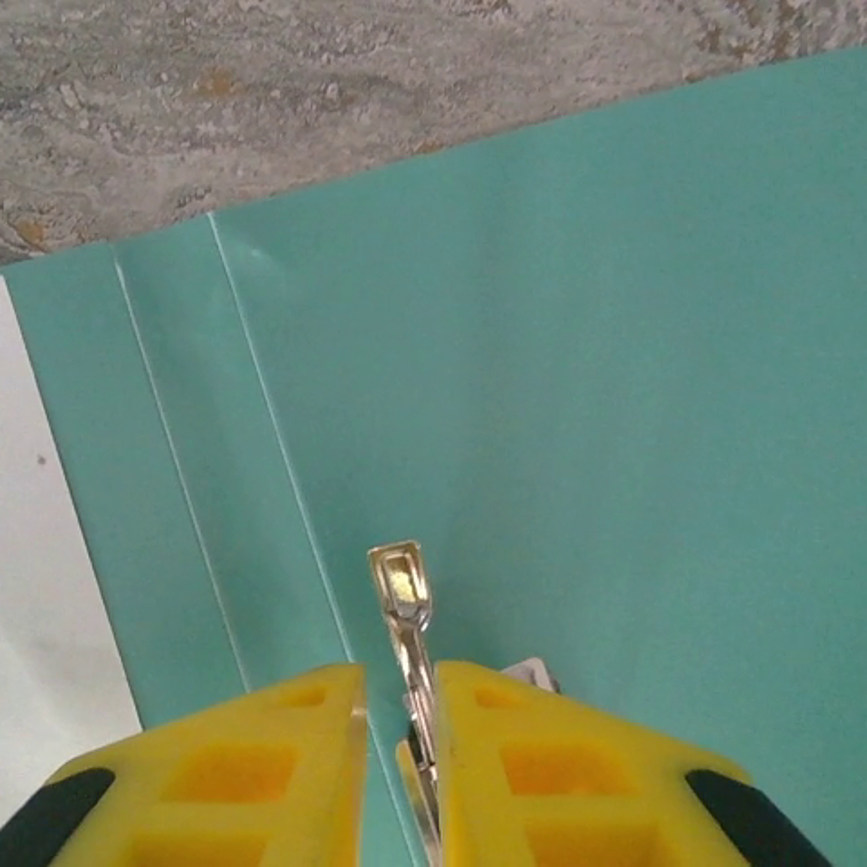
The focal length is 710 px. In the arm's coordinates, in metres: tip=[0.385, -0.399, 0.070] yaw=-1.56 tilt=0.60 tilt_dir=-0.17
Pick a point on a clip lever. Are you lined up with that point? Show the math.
Clip lever: at (400, 587)
Where the gripper would land if it went straight down: (371, 649)
Error right in the image ≈ 0.004 m
Error up in the image ≈ 0.011 m
Image right, in the arm's axes = (cos(yaw), sin(yaw)) = (cos(-1.56), sin(-1.56)) = (0.011, -1.000)
Image up, in the arm's axes = (-sin(yaw), cos(yaw)) = (1.000, 0.011)
Move = error right × image right + error up × image up = 0.004 × (0.011, -1.000) + 0.011 × (1.000, 0.011) = (0.011, -0.004) m
Target = tip + move = (0.385, -0.399) + (0.011, -0.004) = (0.396, -0.403) m
Length of the move = √(0.011² + (-0.004)²) = 0.012 m
Lined up (within 0.02 m)? 0.012 < 0.02, so yes
